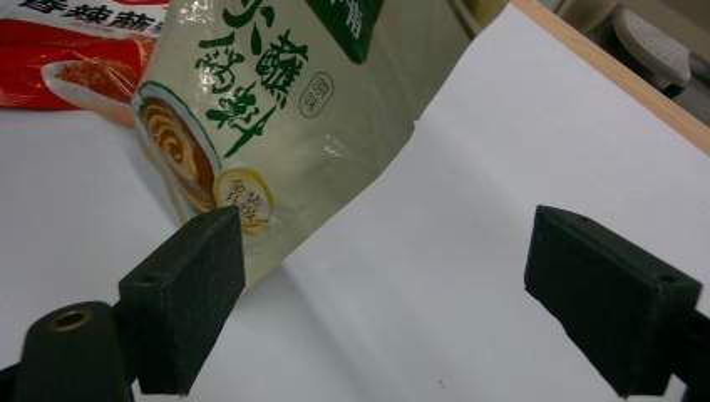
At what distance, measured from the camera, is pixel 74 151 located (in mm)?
205

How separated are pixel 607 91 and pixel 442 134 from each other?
19.5 centimetres

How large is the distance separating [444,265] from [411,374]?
0.064m

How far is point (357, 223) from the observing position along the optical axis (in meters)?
0.216

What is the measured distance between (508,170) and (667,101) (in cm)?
27.3

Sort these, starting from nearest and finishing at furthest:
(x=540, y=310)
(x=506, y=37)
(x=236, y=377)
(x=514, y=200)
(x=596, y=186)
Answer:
(x=236, y=377) < (x=540, y=310) < (x=514, y=200) < (x=596, y=186) < (x=506, y=37)

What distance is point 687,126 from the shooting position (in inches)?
14.61

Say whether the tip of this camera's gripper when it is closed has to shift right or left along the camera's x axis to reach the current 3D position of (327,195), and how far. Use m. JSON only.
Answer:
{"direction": "left", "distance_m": 0.020}

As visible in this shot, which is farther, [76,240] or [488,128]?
[488,128]

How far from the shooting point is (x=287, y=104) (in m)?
0.143

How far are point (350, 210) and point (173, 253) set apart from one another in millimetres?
157

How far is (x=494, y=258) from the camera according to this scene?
0.729 ft

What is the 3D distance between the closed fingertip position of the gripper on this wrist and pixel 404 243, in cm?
10.7

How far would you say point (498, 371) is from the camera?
187mm

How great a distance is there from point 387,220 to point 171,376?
0.169m

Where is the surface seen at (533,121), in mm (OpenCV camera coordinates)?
(148, -66, 297)

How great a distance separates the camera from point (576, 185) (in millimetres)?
269

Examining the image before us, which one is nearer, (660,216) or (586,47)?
(660,216)

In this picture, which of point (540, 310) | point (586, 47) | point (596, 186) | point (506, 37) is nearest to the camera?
point (540, 310)

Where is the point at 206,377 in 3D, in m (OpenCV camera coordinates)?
(-0.065, 0.078, 0.160)

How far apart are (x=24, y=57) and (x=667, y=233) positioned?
0.432 metres

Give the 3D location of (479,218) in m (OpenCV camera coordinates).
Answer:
(0.082, 0.011, 0.236)

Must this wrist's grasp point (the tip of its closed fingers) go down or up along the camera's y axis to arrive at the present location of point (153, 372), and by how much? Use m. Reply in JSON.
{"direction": "down", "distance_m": 0.021}

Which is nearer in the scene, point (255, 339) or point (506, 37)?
point (255, 339)

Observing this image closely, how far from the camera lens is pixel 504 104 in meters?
0.302

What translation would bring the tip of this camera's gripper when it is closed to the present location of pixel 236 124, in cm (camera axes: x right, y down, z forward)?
(-5.6, -3.9, 3.4)

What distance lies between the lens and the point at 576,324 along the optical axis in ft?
0.270
